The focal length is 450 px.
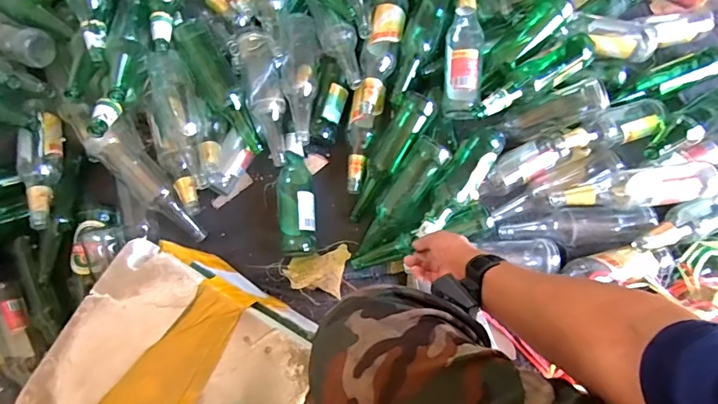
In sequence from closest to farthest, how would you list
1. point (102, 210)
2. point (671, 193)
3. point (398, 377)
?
1. point (398, 377)
2. point (671, 193)
3. point (102, 210)

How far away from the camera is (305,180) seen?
878 millimetres

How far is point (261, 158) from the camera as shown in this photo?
91.8 centimetres

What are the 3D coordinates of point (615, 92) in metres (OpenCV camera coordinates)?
(0.509, -0.217, 0.891)

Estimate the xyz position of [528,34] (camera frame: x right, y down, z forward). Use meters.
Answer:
(0.322, -0.318, 0.856)

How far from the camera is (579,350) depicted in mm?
387

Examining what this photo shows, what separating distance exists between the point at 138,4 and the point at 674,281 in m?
1.05

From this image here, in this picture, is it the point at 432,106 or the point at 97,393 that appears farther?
the point at 432,106

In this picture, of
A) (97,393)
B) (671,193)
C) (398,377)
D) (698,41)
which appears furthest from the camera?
(698,41)

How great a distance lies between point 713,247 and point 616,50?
392 mm

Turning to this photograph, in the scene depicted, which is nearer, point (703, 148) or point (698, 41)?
point (703, 148)

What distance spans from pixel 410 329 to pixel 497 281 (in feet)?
0.73

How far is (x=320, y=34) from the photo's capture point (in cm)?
88.8

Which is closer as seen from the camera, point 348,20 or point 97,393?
point 97,393

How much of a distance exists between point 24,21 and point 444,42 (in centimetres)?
78.0

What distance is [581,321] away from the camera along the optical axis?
39.3cm

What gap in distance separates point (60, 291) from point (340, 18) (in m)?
0.72

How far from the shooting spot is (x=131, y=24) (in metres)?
0.78

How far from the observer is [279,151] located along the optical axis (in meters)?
0.85

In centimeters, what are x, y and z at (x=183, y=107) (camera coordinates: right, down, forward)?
(-33.0, -17.8, 84.6)

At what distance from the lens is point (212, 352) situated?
0.58 meters

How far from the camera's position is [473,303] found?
1.782ft

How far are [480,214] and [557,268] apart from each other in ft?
0.52
